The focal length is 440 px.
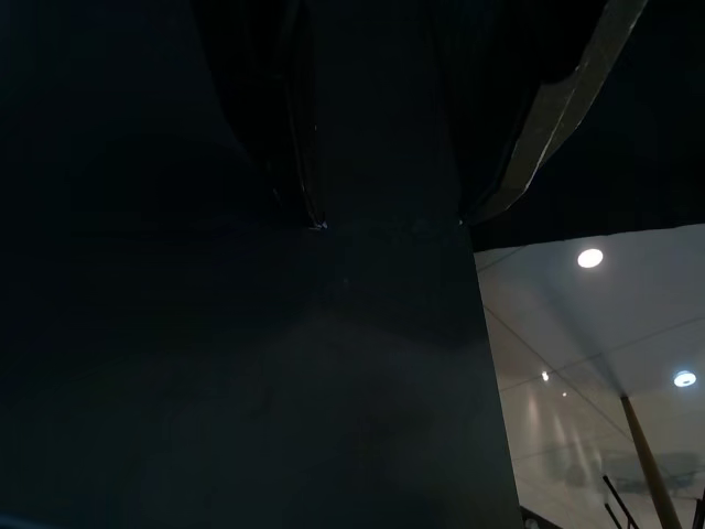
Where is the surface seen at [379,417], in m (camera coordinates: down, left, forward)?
(0.034, -0.006, 0.101)

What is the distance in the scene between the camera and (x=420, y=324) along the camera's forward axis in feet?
0.37

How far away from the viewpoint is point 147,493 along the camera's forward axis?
78mm

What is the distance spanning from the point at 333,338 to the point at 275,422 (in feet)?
0.07

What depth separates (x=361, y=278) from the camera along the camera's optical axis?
10.8 centimetres

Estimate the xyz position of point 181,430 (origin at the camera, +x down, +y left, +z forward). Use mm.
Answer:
(31, 33, 84)

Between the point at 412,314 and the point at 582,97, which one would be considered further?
the point at 412,314

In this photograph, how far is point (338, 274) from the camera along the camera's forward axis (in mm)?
105

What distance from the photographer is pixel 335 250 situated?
0.349 feet

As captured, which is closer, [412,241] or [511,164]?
[511,164]

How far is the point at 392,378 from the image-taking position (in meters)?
0.10

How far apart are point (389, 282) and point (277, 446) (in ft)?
0.15

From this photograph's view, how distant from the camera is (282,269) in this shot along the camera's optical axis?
0.327 feet

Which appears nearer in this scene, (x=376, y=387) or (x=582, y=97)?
(x=582, y=97)

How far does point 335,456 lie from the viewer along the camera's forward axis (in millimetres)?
94

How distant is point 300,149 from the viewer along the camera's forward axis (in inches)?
3.00

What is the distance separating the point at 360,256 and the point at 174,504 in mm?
65

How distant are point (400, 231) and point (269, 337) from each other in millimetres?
45

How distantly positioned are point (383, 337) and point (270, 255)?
3.4 cm

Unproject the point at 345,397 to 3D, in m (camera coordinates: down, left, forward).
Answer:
(0.028, 0.002, 0.099)
